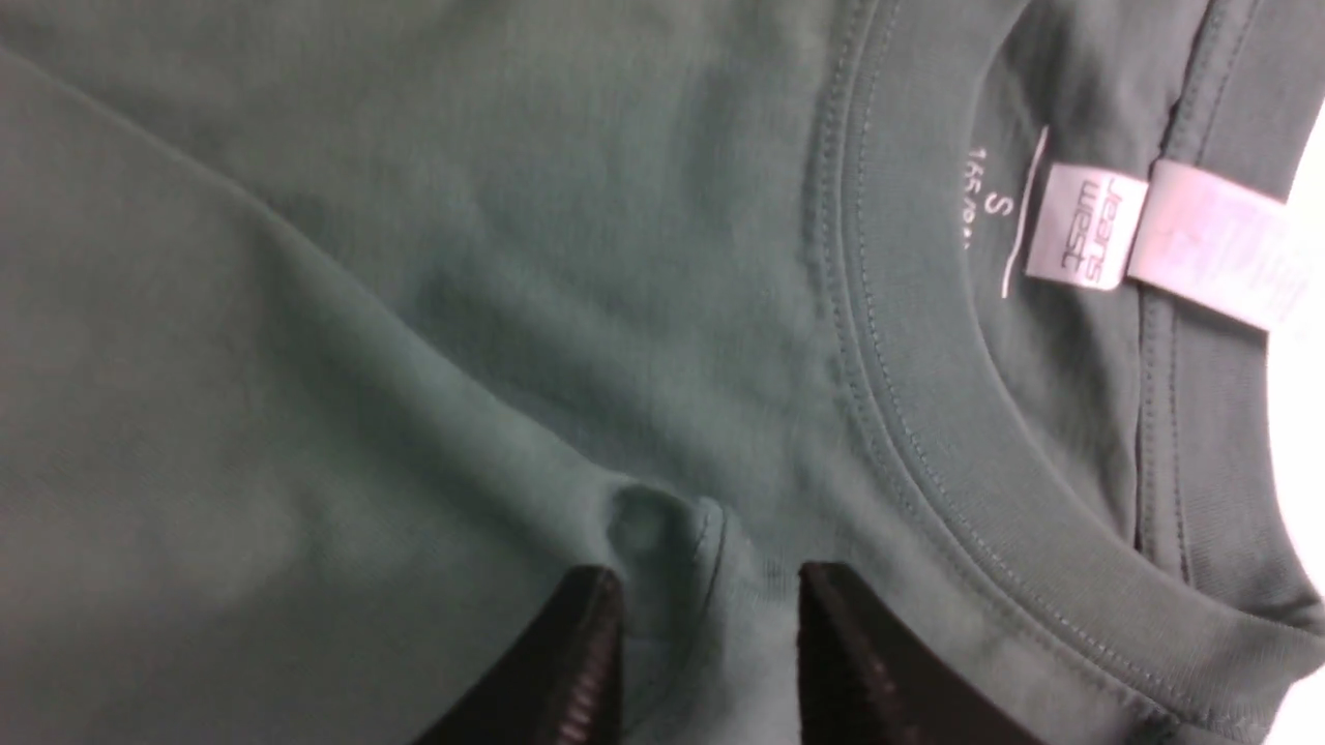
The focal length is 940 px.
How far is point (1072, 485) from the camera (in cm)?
17.3
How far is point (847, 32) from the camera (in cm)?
16.0
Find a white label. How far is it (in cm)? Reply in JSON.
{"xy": [1092, 200], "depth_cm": 16.6}
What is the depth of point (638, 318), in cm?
15.8
